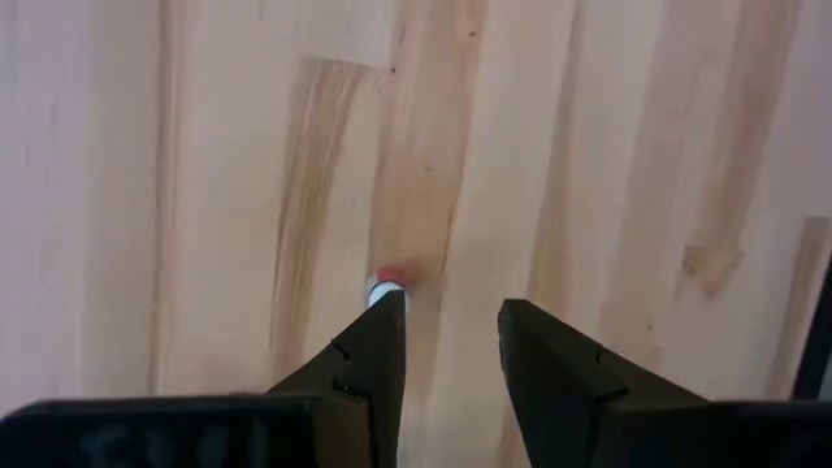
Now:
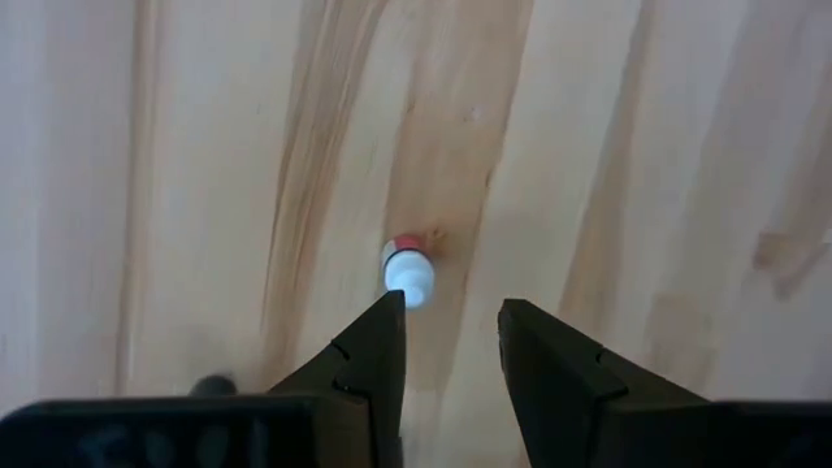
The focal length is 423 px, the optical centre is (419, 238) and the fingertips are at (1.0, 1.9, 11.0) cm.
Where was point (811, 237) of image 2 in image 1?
[729, 246]
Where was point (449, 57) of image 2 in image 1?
[411, 121]
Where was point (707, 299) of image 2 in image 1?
[648, 305]
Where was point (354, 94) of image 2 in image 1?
[336, 155]
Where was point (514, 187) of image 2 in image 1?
[474, 222]
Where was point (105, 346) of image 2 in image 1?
[140, 374]
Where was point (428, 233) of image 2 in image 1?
[404, 264]
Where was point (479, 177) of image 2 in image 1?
[443, 216]
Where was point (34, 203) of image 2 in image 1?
[79, 256]
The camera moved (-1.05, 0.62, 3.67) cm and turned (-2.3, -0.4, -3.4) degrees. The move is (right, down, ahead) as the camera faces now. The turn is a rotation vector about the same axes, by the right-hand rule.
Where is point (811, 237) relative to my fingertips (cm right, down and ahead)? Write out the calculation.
Match in image 1: (729, 246)
Lens distortion: small
With the camera's turn undone = (729, 246) rotated by (2.3, 0.4, 3.4) degrees = (733, 248)
Disparity in x = 733 - 811 = -78 px
Pixels from centre = 733 - 419 = 314 px
Depth = (focal length · move right - pixels from centre · move ahead) / disparity = (423 · (-1.05) - 314 · 3.67) / (-78) = (-444.15 - 1152.38) / (-78) = -1596.53 / (-78) = 20.5 cm
Right of the camera ≈ 19.3 cm
Down from the camera ≈ 0.0 cm
From the fingertips = (right, down, depth) - fingertips = (19.3, 0.0, 20.5) - (1.0, 1.9, 11.0) = (18.3, -1.9, 9.5) cm
Between the fingers? no
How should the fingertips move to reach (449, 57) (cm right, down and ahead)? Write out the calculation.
Match in image 1: (411, 121)
Lens distortion: small
With the camera's turn undone = (411, 121) rotated by (2.3, 0.4, 3.4) degrees = (421, 102)
Disparity in y = 102 - 57 = 45 px
Pixels from centre = 102 - 238 = -136 px
Depth = (focal length · move down - pixels from centre · move ahead) / disparity = (423 · 0.62 - (-136) · 3.67) / 45 = (262.26 - (-499.12)) / 45 = 761.38 / 45 = 16.9 cm
Right of the camera = (x - centre x) · depth / focal length = (449 - 419) · 16.9 / 423 = 1.2 cm
Down from the camera = (y - centre y) · depth / focal length = (57 - 238) · 16.9 / 423 = -7.2 cm
From the fingertips = (right, down, depth) - fingertips = (1.2, -7.2, 16.9) - (1.0, 1.9, 11.0) = (0.2, -9.1, 5.9) cm
Between the fingers? no
